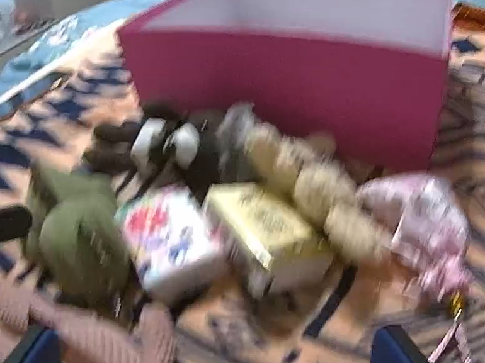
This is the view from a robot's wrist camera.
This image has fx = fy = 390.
Starting at the green plush in the picture, which direction, right or left, leads horizontally to the floral packet at [173, 236]? Answer: Right.
If this image were shown on a transparent display and viewed from its back, is the pink pouch to the right or left of the green plush? Answer: Left.
To push the pink pouch away from the floral packet at [173, 236], which side of the pink pouch does my hand go on, left or right, from the camera's view? Answer: Left.
